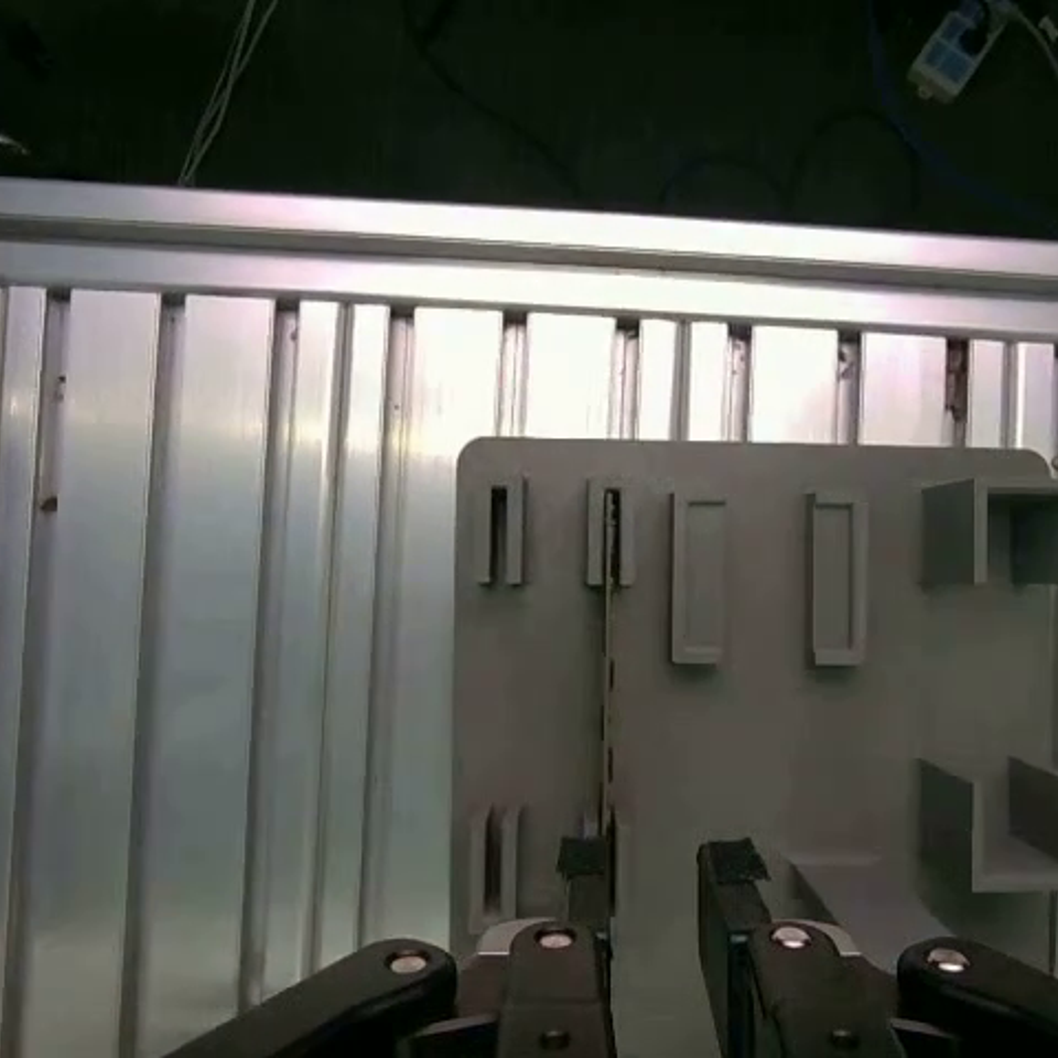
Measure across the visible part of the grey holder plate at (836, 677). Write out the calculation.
Real size ~ 20.5 cm
Edges: (455, 745), (1053, 752)
Size in the image = sqrt((1053 - 455)**2 + (752 - 745)**2) = 598 px
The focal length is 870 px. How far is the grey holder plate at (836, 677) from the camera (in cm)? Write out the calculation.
Depth = focal length * real size / size in the image = 870 * 20.5 / 598 = 29.8 cm
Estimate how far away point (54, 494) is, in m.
0.30
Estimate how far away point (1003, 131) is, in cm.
114.5
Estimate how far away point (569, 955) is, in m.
0.11
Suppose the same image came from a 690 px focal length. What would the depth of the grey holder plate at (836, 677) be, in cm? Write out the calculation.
Depth = focal length * real size / size in the image = 690 * 20.5 / 598 = 23.7 cm
